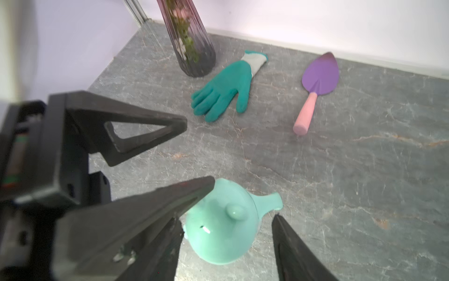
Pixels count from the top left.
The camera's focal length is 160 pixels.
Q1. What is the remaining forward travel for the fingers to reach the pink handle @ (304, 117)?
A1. approx. 220 millimetres

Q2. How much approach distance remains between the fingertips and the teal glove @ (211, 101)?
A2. approx. 308 millimetres

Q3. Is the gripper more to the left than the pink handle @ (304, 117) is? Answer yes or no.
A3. yes

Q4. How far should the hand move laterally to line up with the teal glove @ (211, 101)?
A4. 37 millimetres to the left

